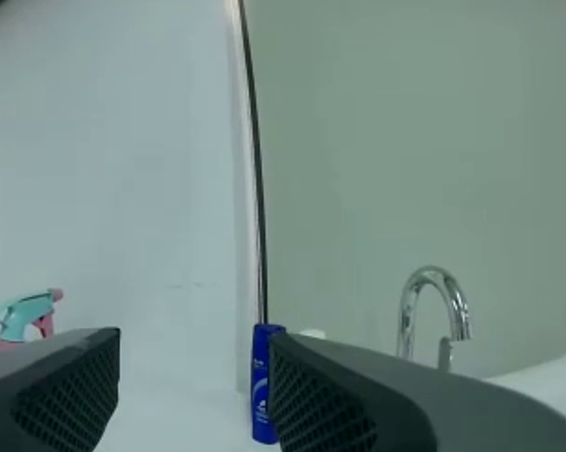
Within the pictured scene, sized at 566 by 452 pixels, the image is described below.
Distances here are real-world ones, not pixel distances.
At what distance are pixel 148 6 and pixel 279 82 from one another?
0.460 m

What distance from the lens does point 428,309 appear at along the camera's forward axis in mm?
585

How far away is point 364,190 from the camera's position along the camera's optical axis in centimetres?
62.9

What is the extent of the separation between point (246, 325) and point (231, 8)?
31.27 inches

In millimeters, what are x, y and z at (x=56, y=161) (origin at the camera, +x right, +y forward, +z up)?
(-592, 564, 170)

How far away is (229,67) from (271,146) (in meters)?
0.209

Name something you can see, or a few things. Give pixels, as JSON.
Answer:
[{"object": "dark blue bottle", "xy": [262, 382]}]

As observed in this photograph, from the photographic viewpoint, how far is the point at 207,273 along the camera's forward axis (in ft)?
1.607

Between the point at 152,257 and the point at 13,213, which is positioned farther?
the point at 13,213

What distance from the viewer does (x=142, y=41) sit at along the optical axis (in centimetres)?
58.7

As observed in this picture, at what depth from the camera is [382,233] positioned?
61.4cm

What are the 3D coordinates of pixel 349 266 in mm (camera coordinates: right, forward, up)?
(141, 611, -85)

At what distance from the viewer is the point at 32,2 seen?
73.4 cm

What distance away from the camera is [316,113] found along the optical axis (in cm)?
66.2

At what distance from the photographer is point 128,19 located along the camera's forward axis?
0.610 m

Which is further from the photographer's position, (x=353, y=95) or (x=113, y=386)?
(x=353, y=95)

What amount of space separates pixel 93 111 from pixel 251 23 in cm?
53.8

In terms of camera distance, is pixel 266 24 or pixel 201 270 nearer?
pixel 201 270
